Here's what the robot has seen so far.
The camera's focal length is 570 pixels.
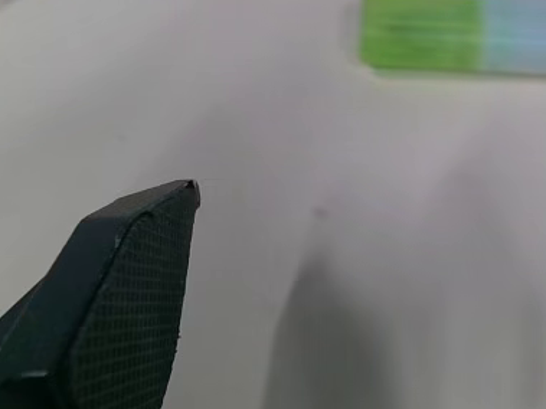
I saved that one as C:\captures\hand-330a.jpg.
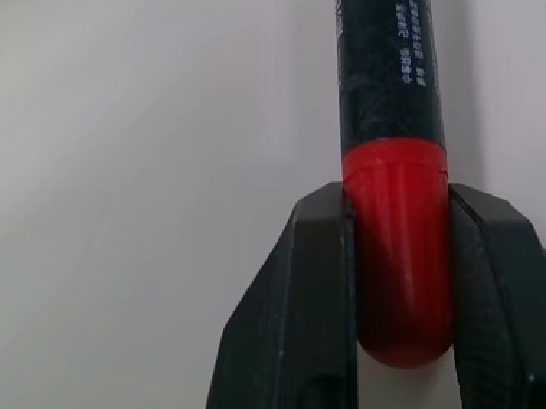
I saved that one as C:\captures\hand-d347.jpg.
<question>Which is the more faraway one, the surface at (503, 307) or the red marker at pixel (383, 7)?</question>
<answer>the red marker at pixel (383, 7)</answer>
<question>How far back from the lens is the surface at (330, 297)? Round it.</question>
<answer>~7 cm</answer>
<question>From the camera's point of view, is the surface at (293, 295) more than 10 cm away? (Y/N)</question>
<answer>N</answer>
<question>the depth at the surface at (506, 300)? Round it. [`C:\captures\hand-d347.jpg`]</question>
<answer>~6 cm</answer>
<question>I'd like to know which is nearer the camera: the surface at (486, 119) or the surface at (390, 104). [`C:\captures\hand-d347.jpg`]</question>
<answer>the surface at (390, 104)</answer>
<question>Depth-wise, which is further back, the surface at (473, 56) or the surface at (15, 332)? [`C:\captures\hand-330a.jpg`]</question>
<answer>the surface at (473, 56)</answer>
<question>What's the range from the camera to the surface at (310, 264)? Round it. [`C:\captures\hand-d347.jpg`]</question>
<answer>~7 cm</answer>
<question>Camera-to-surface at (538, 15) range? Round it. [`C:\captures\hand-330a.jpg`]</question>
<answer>~15 cm</answer>
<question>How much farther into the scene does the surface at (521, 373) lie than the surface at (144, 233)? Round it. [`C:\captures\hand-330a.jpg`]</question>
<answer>~4 cm</answer>
